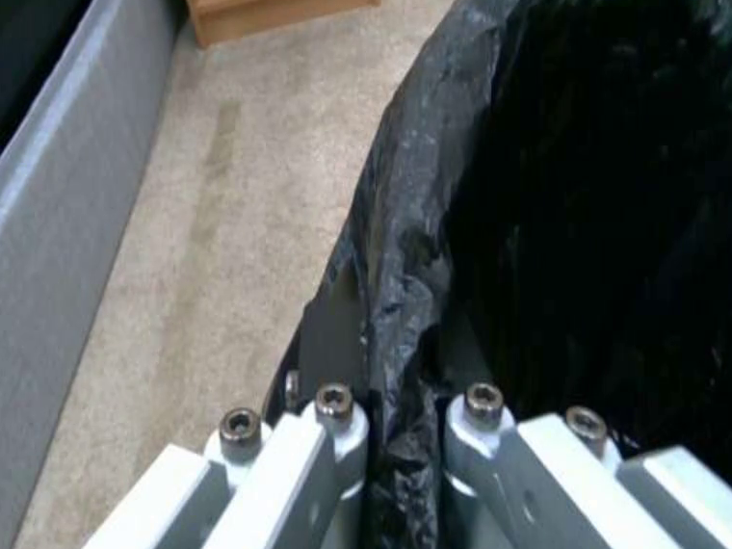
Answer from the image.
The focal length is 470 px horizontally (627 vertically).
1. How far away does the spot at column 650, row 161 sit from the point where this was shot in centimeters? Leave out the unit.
19
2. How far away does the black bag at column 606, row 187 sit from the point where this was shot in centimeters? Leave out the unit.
19
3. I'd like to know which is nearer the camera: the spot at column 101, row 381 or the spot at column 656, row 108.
spot at column 656, row 108
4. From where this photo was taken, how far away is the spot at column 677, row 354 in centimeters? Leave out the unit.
22
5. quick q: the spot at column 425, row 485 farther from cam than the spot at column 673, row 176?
No.
